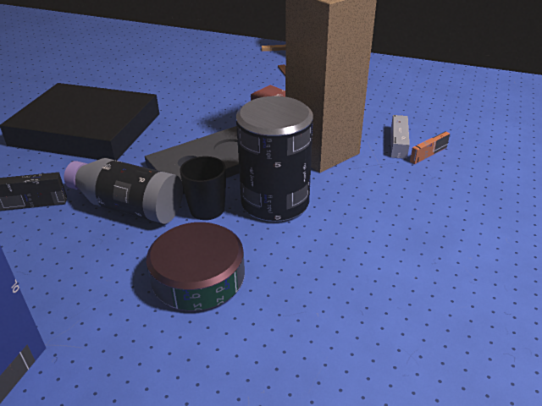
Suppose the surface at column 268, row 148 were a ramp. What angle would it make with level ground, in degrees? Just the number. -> 90
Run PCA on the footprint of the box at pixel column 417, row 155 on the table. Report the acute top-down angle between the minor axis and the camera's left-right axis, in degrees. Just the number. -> 53
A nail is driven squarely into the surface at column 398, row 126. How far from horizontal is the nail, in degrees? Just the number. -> 89
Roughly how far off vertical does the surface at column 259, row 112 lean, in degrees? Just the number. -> 90
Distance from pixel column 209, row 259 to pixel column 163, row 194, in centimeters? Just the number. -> 10
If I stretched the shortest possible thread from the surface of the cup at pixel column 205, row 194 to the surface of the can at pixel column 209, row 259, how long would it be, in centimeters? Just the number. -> 4
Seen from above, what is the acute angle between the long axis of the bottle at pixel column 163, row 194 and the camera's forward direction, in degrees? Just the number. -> 67
